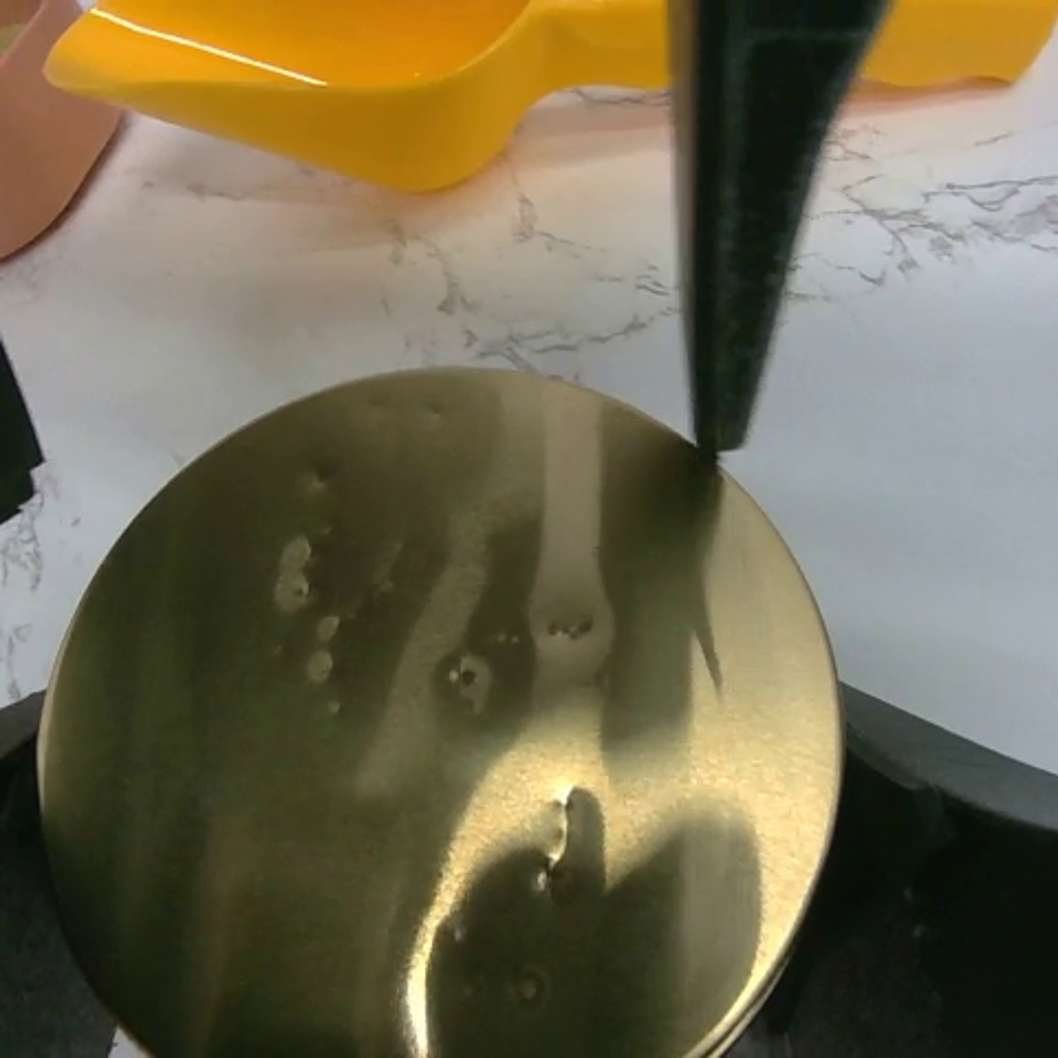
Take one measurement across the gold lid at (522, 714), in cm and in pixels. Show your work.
True size ≈ 7.7 cm
Edge pixels: (47, 714), (838, 714)
Apparent size = 838 - 47 = 791 px
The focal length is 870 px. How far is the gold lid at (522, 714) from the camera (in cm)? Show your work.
Depth = focal length · true size / apparent size = 870 · 7.7 / 791 = 8.5 cm
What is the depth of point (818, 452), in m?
0.166
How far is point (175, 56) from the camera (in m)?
0.215
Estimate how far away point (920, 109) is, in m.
0.199
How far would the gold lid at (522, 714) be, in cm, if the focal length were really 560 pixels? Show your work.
Depth = focal length · true size / apparent size = 560 · 7.7 / 791 = 5.5 cm
